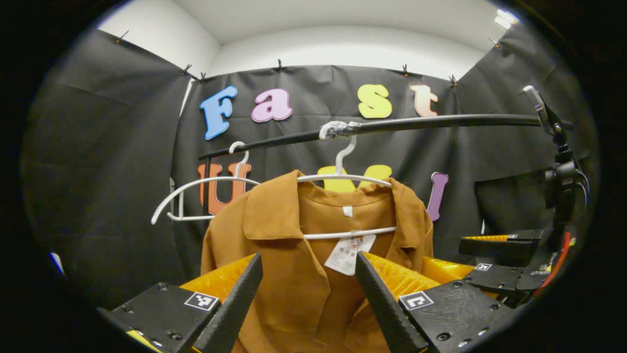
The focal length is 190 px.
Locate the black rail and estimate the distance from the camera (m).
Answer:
(435, 122), 0.191 m

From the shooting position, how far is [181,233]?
0.76 m

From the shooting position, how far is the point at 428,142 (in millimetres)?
766

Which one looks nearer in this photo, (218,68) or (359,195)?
(359,195)

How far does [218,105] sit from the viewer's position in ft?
2.83

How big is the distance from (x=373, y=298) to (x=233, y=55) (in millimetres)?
2131

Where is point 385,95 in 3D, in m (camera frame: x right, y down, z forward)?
(0.361, -0.460, 0.825)

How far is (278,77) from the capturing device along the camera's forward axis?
89.9 cm

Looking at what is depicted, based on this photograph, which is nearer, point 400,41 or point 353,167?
point 353,167

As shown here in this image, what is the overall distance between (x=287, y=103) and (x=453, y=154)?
864mm

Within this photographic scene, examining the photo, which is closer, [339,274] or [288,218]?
[288,218]

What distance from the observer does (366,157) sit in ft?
2.62

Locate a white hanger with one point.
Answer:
(340, 176)

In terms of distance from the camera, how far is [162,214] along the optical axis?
675 millimetres

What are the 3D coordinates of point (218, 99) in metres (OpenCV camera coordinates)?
(-0.528, -0.479, 0.868)

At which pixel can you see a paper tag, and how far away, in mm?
(349, 254), 267 mm

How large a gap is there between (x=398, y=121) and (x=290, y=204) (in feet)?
0.59

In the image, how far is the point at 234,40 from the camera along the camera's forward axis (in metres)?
1.44

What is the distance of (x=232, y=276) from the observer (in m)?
0.10

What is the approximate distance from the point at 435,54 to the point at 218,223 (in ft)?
6.01
